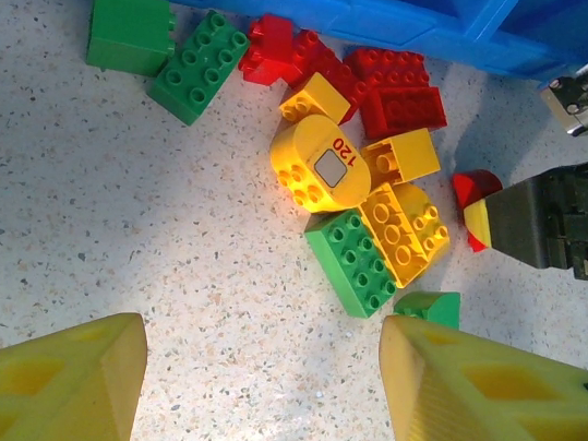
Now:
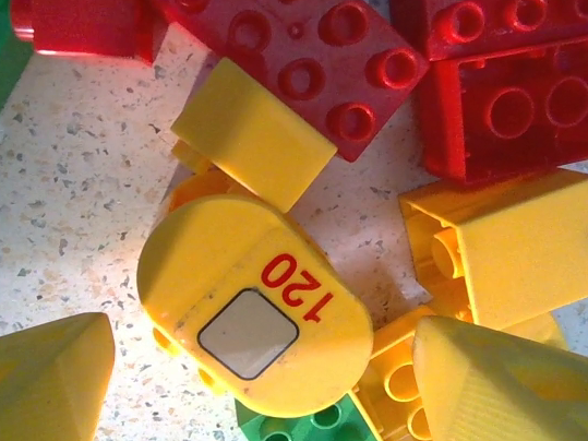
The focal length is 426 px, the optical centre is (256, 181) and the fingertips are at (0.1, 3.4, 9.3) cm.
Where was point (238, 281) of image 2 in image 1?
[326, 145]
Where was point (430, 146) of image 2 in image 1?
[369, 125]
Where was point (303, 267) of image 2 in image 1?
[345, 144]
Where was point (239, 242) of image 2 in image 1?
[325, 131]
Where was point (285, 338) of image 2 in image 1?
[342, 171]
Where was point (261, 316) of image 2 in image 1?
[334, 161]
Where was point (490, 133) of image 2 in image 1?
[390, 115]
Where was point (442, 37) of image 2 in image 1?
[371, 81]
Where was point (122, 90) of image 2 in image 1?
[258, 93]
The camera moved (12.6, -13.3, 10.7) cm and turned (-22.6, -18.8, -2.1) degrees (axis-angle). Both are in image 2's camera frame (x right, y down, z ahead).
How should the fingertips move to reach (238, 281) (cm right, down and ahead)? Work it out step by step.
Same point in image 1: (326, 145)
Lens distortion: small
With the camera's turn undone = (326, 145) rotated by (22.6, 18.8, 2.1) degrees = (512, -53)
Shift in y = -53 - 281 = -334 px
Pixels from centre = -53 - 181 = -234 px
Depth = (focal length · move down - pixels from centre · move ahead) / shift = (426 · (-13.3) - (-234) · 10.7) / (-334) = (-5665.8 - (-2503.8)) / (-334) = -3162 / (-334) = 9.5 cm
Right of the camera = (x - centre x) · depth / focal length = (238 - 256) · 9.5 / 426 = -0.4 cm
Down from the camera = (y - centre y) · depth / focal length = (281 - 181) · 9.5 / 426 = 2.2 cm
From the fingertips = (right, down, depth) - fingertips = (-0.4, 2.2, 9.5) - (0.1, 3.4, 9.3) = (-0.5, -1.2, 0.2) cm
If I closed now, would that point be between the fingertips? maybe
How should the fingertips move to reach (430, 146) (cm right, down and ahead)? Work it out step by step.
Same point in image 1: (369, 125)
Lens distortion: small
With the camera's turn undone = (369, 125) rotated by (22.6, 18.8, 2.1) degrees = (583, -88)
Shift in y = -88 - 146 = -234 px
Pixels from centre = -88 - 181 = -269 px
Depth = (focal length · move down - pixels from centre · move ahead) / shift = (426 · (-13.3) - (-269) · 10.7) / (-234) = (-5665.8 - (-2878.3)) / (-234) = -2787.5 / (-234) = 11.9 cm
Right of the camera = (x - centre x) · depth / focal length = (430 - 256) · 11.9 / 426 = 4.9 cm
Down from the camera = (y - centre y) · depth / focal length = (146 - 181) · 11.9 / 426 = -1.0 cm
From the fingertips = (right, down, depth) - fingertips = (4.9, -1.0, 11.9) - (0.1, 3.4, 9.3) = (4.8, -4.4, 2.6) cm
If I closed now, would that point be between the fingertips? no
